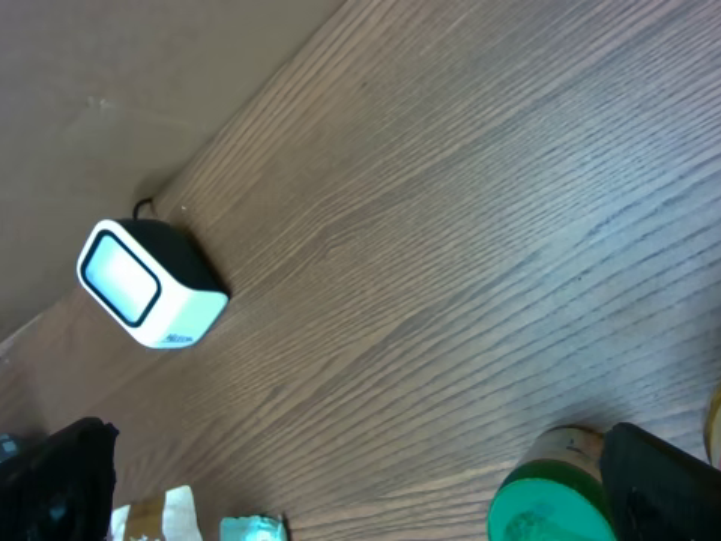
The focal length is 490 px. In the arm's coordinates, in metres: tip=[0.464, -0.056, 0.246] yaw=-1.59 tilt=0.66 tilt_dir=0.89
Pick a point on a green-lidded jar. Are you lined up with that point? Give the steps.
Green-lidded jar: at (549, 505)
Where the gripper would land if it went straight down: (580, 311)
Offset right in the picture ~ 0.000 m
Offset up in the picture ~ -0.090 m
Picture right, in the arm's axes = (cos(yaw), sin(yaw)) = (cos(-1.59), sin(-1.59)) = (-0.019, -1.000)
Picture up, in the arm's axes = (-sin(yaw), cos(yaw)) = (1.000, -0.019)
Move = offset right * picture right + offset up * picture up = 0.000 * (-0.019, -1.000) + (-0.090) * (1.000, -0.019) = (-0.090, 0.002) m
Goal = tip + move = (0.464, -0.056) + (-0.090, 0.002) = (0.374, -0.054) m
Length of the move = sqrt((-0.090)**2 + 0.002**2) = 0.090 m
Lined up (within 0.02 m)? 0.090 >= 0.02, so no
